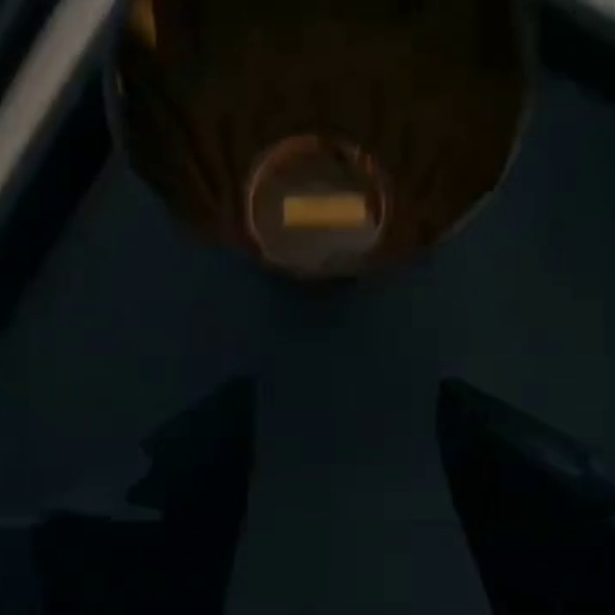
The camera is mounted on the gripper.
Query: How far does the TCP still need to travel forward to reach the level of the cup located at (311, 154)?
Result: About 10.7 cm.
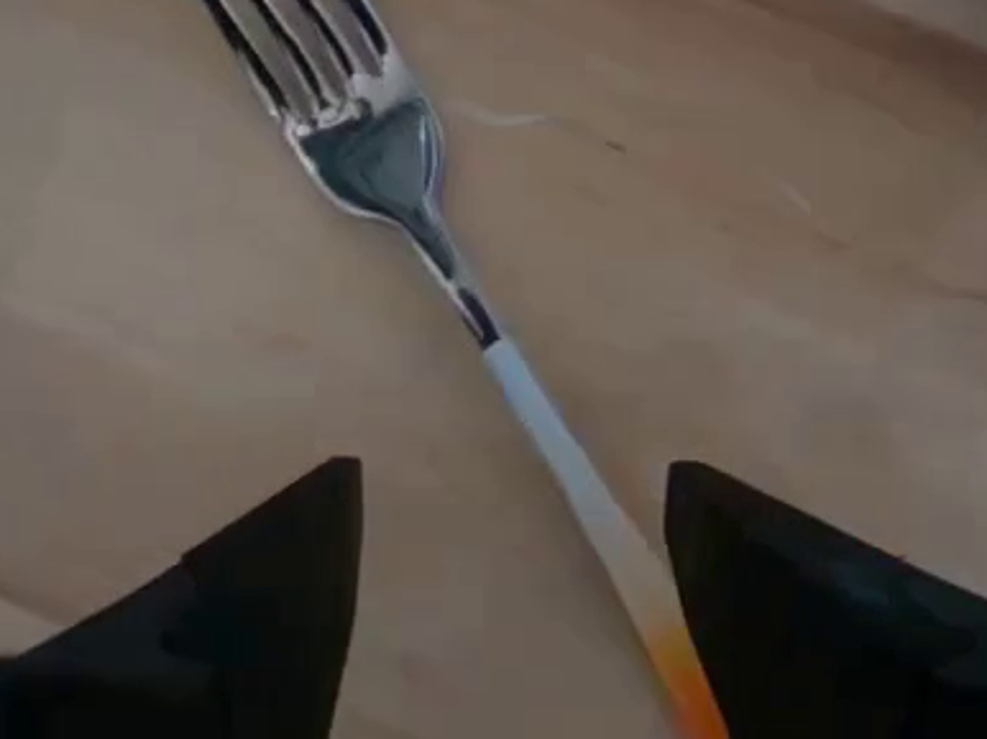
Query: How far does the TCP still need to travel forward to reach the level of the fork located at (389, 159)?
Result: About 3.5 cm.
